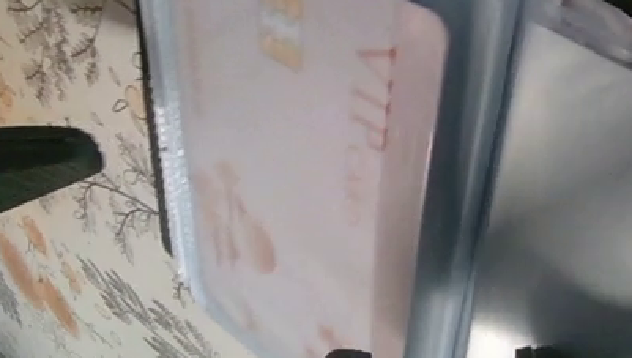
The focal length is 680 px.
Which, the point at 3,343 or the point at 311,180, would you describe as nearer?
the point at 311,180

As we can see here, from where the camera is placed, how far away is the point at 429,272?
0.096 metres

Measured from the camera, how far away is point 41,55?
205 millimetres

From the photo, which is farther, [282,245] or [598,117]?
[282,245]

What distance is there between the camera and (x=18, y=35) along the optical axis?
0.694ft

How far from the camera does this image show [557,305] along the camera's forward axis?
8.8cm

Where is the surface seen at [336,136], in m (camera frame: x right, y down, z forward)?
(0.003, -0.006, 0.096)

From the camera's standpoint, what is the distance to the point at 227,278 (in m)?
0.142

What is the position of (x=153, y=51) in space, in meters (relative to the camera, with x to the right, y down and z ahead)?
(-0.028, -0.023, 0.127)

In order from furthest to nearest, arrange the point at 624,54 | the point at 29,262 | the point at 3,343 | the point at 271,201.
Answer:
the point at 3,343 → the point at 29,262 → the point at 271,201 → the point at 624,54

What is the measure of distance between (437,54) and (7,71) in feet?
0.631

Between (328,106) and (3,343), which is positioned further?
(3,343)

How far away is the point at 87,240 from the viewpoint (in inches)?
9.72

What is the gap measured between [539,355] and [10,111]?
0.215 metres

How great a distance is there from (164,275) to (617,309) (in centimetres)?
15.0

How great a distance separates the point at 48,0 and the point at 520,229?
0.147 metres

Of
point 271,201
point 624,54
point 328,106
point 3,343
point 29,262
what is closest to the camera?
point 624,54

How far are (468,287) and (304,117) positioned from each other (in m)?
0.035

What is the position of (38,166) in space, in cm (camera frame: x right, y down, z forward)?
(-4.6, -0.2, 12.5)

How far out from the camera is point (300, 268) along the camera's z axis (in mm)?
119

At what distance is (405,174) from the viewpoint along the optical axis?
89 mm

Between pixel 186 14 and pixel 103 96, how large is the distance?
7.9 centimetres

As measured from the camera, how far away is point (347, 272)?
0.109 meters
